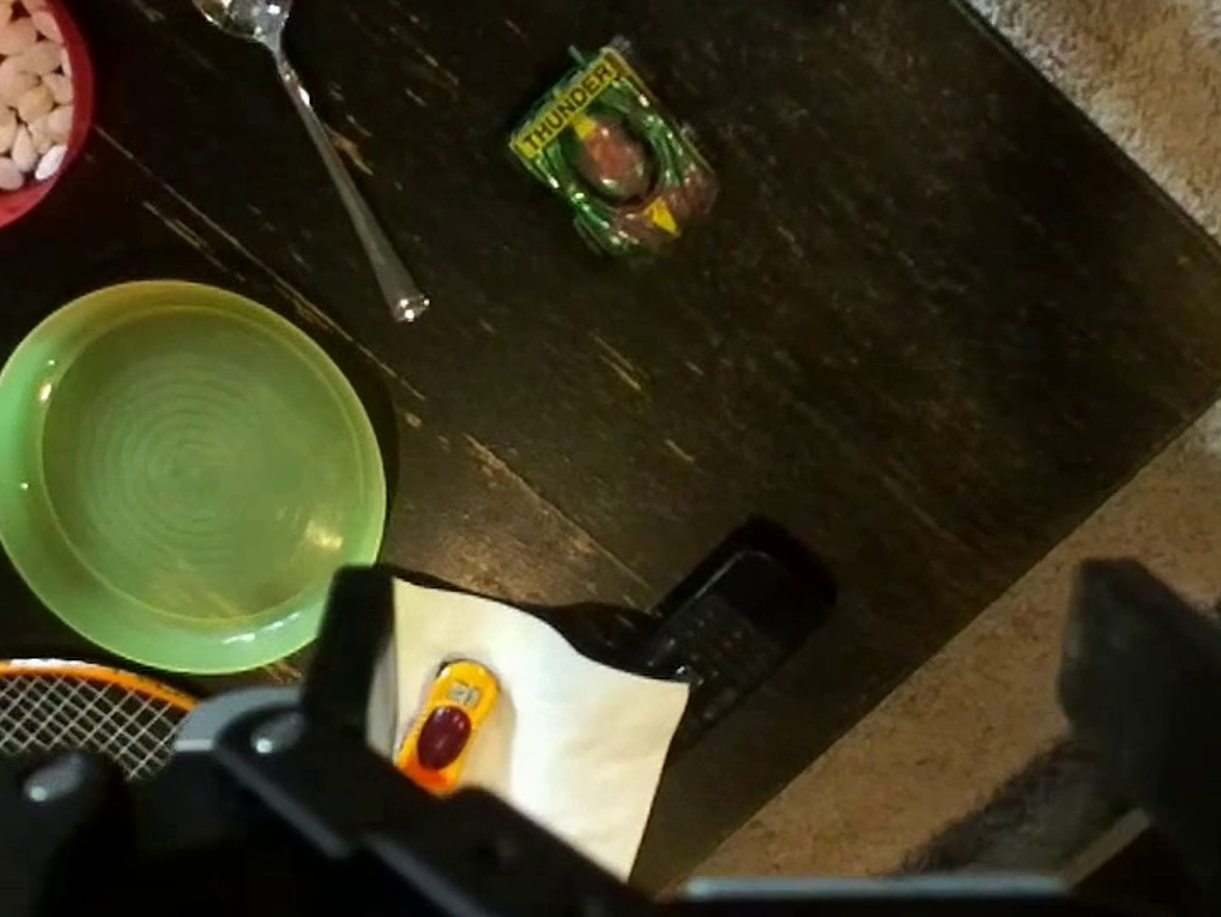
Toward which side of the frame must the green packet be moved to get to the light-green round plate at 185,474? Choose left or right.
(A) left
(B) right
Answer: A
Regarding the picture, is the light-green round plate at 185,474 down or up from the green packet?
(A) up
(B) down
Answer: B
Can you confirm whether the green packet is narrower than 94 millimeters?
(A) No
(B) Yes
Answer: B
